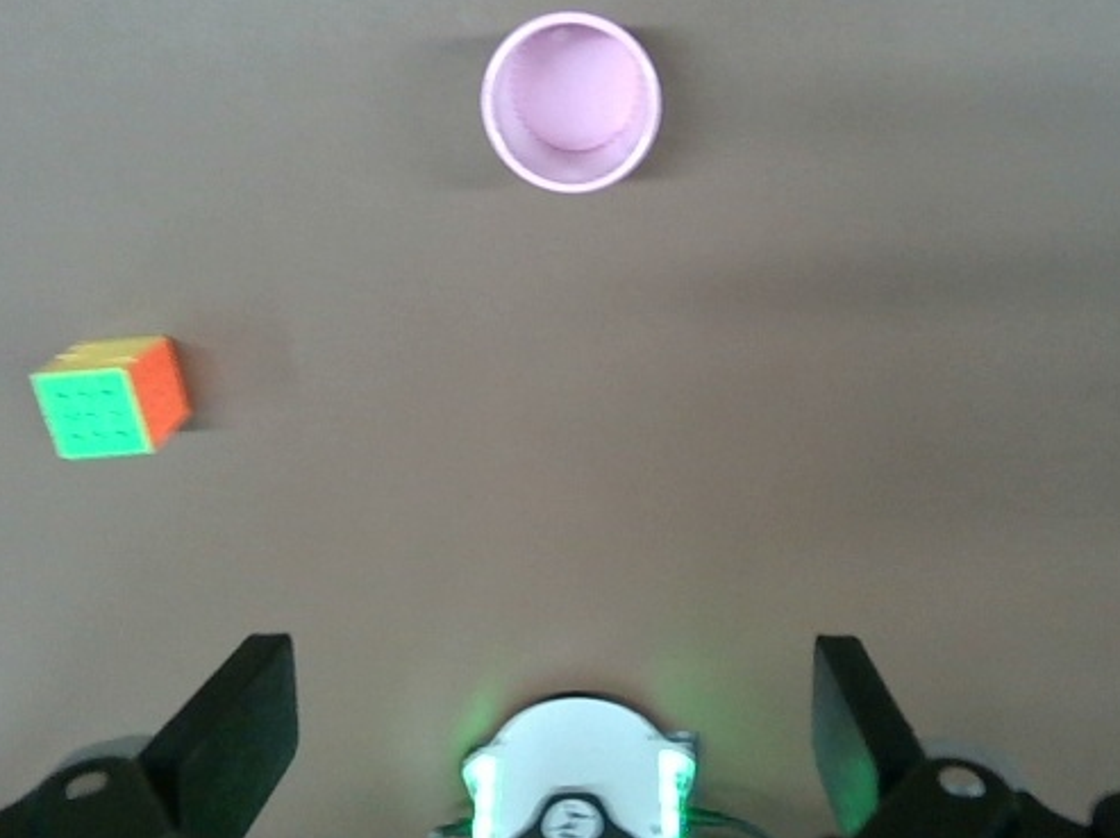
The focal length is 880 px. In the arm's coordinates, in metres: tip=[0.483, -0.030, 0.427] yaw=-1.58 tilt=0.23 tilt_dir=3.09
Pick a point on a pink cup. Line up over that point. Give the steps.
Pink cup: at (571, 87)
Where the gripper would land: (600, 246)
Error right in the image: about -0.015 m
Error up in the image: about 0.100 m
Image right, in the arm's axes = (cos(yaw), sin(yaw)) = (cos(-1.58), sin(-1.58)) = (-0.009, -1.000)
Image up, in the arm's axes = (-sin(yaw), cos(yaw)) = (1.000, -0.009)
Move = error right * image right + error up * image up = -0.015 * (-0.009, -1.000) + 0.100 * (1.000, -0.009) = (0.100, 0.014) m
Target = tip + move = (0.483, -0.030) + (0.100, 0.014) = (0.583, -0.016) m
Distance to move = sqrt(0.100^2 + 0.014^2) = 0.101 m
Lined up before moving (within 0.02 m)? 0.101 >= 0.02, so no
